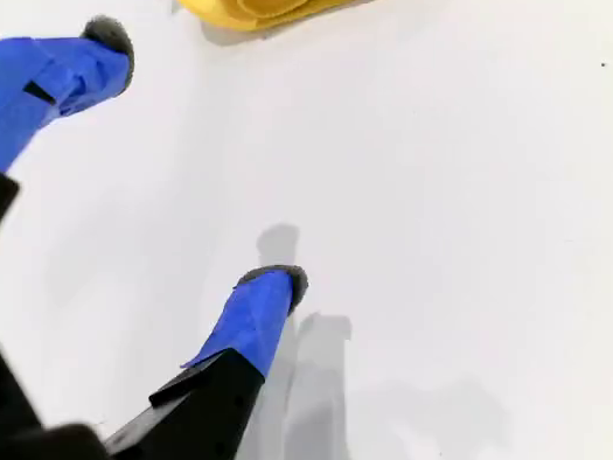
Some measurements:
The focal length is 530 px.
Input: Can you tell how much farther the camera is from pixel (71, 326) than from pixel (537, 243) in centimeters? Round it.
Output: 13cm
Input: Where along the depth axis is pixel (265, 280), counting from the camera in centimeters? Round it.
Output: 13cm
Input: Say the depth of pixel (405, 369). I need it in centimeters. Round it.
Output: 14cm
